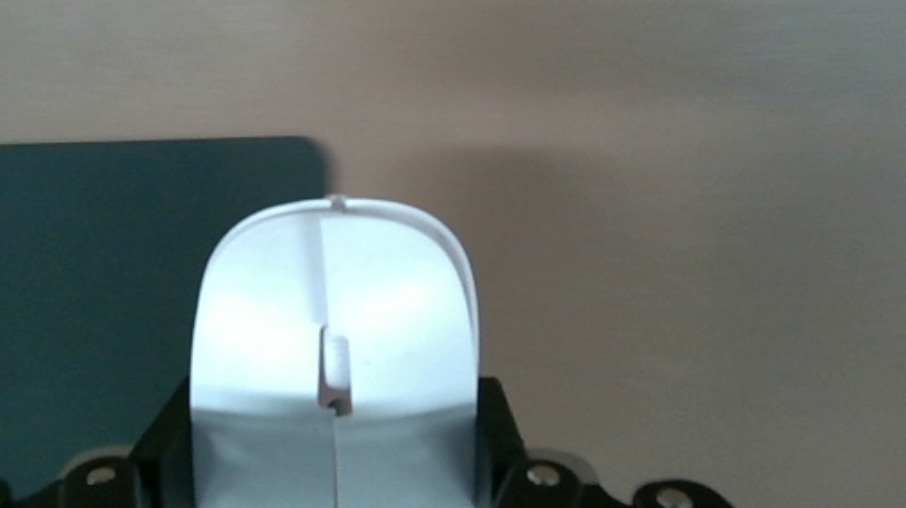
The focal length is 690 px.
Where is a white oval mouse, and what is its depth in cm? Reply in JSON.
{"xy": [332, 378], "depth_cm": 12.8}
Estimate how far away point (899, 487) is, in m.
0.250
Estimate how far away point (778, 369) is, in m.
0.242
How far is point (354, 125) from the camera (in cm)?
22.8
